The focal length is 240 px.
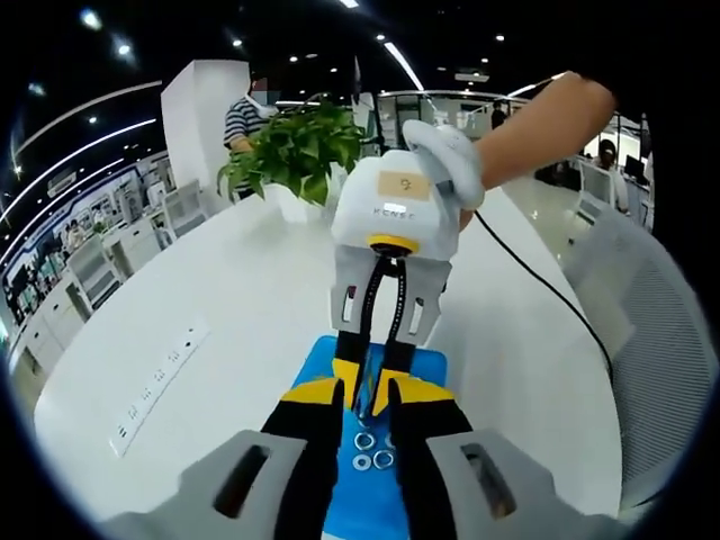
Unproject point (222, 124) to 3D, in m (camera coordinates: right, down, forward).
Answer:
(-1.830, -1.877, 2.206)

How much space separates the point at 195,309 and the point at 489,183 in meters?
0.491

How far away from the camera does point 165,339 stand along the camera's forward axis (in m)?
0.293

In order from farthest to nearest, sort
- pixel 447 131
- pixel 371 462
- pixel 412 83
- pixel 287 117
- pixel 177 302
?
pixel 412 83
pixel 287 117
pixel 177 302
pixel 371 462
pixel 447 131

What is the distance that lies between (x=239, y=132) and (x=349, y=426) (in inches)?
58.36

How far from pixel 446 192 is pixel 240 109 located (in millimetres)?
1561

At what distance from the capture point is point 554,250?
185.3 centimetres

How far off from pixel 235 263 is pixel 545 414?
601 millimetres

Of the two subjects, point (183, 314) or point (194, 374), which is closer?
point (194, 374)

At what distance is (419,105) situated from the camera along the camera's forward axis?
4.741m

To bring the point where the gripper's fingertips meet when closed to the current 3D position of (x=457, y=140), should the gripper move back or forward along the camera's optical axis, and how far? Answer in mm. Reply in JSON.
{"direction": "back", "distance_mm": 18}

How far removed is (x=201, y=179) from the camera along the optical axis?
7.522 ft

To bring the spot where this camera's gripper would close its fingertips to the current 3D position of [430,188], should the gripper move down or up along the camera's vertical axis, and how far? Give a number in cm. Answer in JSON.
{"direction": "up", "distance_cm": 9.7}

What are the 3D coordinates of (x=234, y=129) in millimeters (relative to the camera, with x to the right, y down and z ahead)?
(-765, -826, 1059)

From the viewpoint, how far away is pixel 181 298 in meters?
0.390

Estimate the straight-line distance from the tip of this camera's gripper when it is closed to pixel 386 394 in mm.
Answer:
57

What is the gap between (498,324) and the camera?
269 millimetres

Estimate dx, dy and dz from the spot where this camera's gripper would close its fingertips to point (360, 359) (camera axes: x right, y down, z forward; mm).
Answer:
(-7, 6, 50)

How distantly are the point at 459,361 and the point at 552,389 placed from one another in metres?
0.121

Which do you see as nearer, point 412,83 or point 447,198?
point 447,198

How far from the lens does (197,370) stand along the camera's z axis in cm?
24.5

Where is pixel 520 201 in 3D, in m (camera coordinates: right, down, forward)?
(2.382, -1.060, 2.984)

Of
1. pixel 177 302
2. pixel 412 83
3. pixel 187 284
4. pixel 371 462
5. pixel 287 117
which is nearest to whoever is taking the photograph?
pixel 371 462

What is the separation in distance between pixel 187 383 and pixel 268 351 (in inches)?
5.25

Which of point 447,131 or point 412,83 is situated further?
point 412,83

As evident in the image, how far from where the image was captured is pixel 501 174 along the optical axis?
0.610 ft

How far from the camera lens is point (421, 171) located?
4.21 inches
